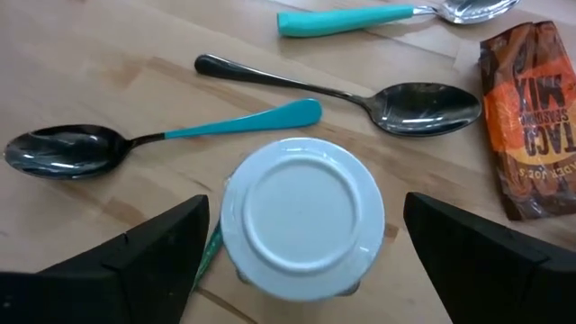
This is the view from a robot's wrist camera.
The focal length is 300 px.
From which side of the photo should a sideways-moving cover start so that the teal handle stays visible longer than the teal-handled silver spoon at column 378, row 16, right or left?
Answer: right
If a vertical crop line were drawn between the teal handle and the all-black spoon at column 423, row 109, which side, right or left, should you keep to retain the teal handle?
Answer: left
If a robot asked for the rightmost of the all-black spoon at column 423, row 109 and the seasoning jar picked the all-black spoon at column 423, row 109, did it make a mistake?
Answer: no
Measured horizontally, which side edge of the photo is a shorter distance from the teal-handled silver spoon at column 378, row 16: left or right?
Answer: right
